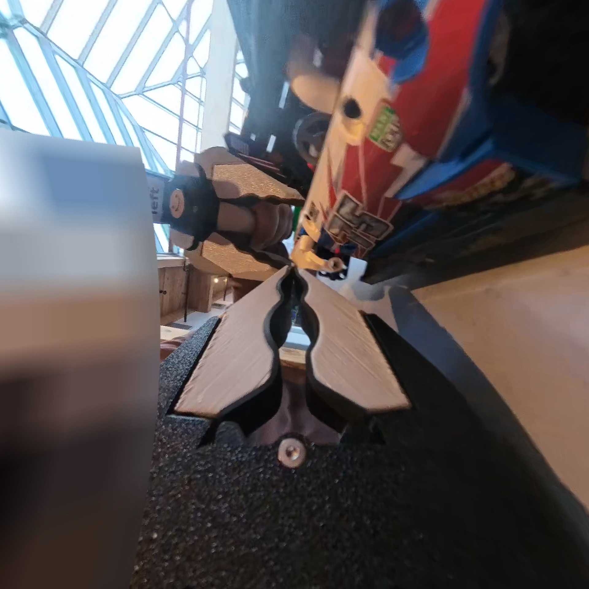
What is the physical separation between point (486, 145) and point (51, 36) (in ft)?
22.03

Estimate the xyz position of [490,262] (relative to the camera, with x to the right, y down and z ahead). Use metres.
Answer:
(0.065, -0.011, 0.082)

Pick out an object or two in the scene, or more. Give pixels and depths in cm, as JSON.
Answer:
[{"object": "table", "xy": [494, 334], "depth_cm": 7.6}]

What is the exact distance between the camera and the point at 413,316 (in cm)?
12.8

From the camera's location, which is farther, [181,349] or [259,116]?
[259,116]

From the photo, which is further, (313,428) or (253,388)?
(313,428)

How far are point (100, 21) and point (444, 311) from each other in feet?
23.12

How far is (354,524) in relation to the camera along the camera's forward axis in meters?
0.04

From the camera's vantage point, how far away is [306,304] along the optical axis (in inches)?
4.09

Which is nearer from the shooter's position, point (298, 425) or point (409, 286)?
point (409, 286)

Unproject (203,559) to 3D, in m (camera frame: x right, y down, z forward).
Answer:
(-0.014, 0.041, 0.039)

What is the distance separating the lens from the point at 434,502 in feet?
0.15

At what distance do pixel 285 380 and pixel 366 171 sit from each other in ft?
0.79

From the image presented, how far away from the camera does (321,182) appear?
0.290 ft

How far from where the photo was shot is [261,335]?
87 mm

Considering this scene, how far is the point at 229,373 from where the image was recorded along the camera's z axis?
73 millimetres

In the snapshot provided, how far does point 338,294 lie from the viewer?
0.360 ft

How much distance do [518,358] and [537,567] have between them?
0.141 ft
